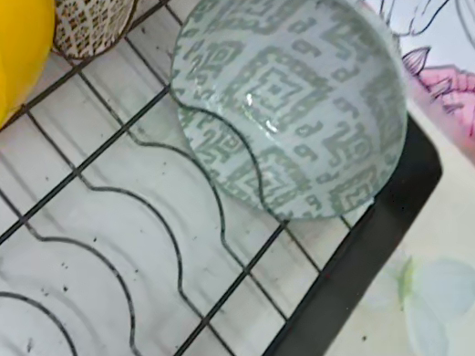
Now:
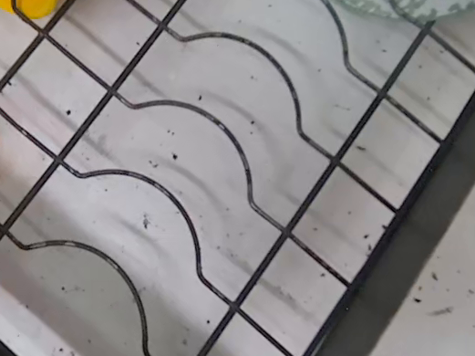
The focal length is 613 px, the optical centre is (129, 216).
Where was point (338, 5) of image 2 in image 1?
[219, 188]
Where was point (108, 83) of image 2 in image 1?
[20, 212]
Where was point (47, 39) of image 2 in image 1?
out of view
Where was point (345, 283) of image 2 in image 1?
out of view
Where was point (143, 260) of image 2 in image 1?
out of view
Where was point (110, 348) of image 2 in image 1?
out of view
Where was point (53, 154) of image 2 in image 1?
out of view
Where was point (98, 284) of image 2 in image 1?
out of view
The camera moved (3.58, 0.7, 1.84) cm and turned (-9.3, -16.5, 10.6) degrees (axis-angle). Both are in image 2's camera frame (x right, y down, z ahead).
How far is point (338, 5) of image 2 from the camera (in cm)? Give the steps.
In image 1: (219, 188)
Lens distortion: small, but non-square pixels can throw off triangulation
Depth by eye ≈ 28.0 cm
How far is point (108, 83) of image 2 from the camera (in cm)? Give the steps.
In image 1: (20, 212)
Lens distortion: small, but non-square pixels can throw off triangulation
Depth by eye ≈ 26.5 cm
